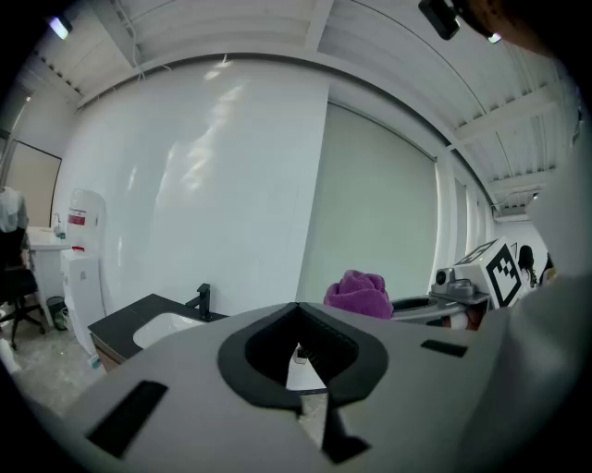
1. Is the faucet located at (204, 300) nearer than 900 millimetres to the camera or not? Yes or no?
yes
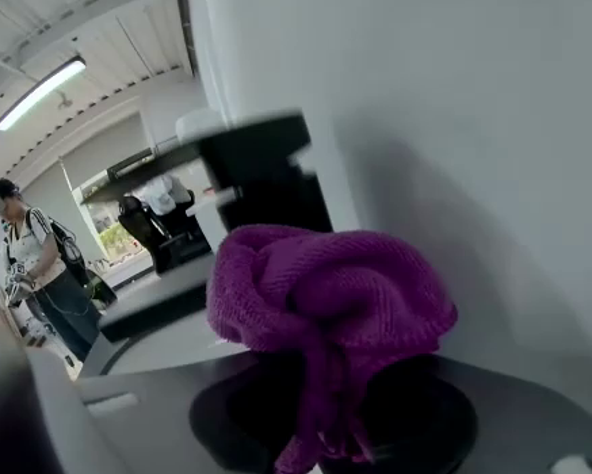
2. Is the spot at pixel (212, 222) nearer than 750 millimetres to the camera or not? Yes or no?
no
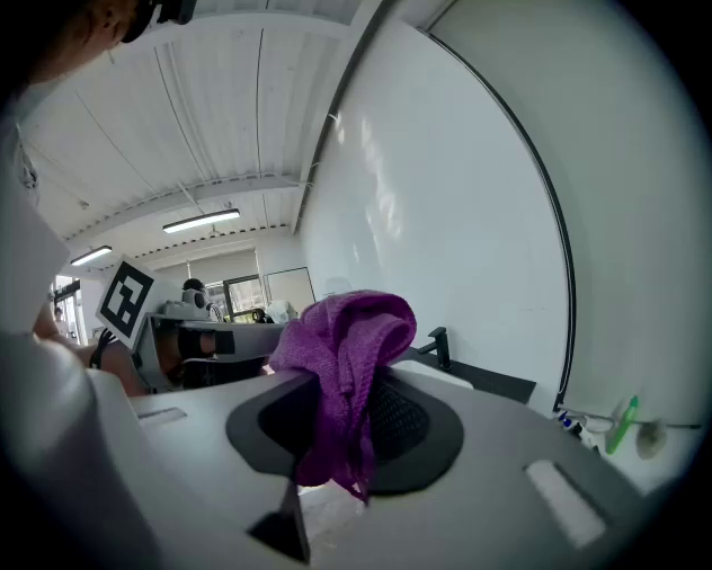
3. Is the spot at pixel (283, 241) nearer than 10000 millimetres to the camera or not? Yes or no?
yes
